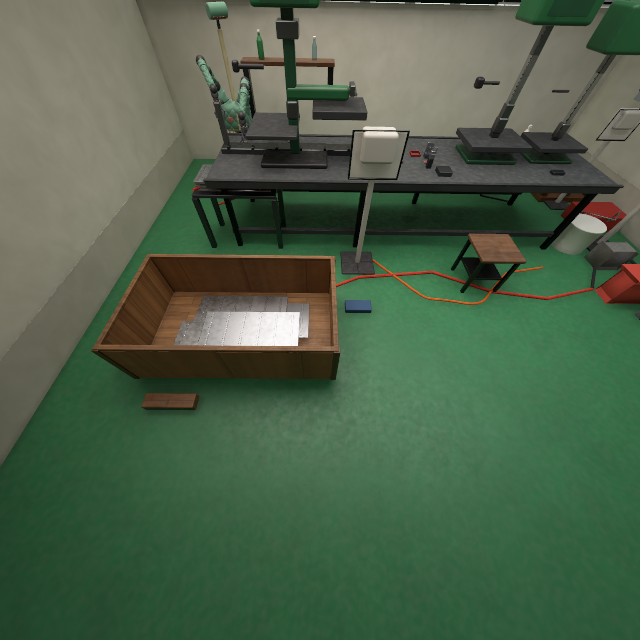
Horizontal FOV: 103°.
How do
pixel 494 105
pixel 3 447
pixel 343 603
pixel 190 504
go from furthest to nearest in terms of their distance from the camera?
pixel 494 105 → pixel 3 447 → pixel 190 504 → pixel 343 603

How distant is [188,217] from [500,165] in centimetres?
402.1

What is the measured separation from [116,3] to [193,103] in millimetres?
1192

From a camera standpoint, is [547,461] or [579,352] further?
[579,352]

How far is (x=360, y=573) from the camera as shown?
61.37 inches

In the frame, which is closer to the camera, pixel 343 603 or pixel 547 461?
pixel 343 603

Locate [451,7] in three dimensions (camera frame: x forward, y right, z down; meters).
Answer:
(3.231, 1.687, -4.008)

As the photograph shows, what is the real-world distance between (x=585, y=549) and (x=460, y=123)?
216.41 inches

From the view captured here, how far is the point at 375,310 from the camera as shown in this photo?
272.4 centimetres

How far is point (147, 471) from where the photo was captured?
6.069ft

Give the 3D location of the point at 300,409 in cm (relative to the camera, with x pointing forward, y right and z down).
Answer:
(211.8, -16.4, 75.3)

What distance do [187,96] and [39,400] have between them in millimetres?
4581

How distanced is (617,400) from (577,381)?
0.305 m

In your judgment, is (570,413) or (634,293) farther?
(634,293)

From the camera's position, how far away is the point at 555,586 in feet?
5.046

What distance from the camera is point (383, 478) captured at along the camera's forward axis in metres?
1.845

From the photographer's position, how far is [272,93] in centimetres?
392.5

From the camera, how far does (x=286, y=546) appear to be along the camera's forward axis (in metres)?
1.625

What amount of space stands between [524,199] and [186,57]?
5516mm

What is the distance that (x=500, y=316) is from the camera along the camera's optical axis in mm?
2701

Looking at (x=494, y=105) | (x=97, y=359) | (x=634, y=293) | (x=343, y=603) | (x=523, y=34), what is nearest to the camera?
(x=343, y=603)

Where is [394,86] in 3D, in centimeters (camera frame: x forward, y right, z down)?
(385.6, 114.1, -357.5)

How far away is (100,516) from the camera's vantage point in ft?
5.573
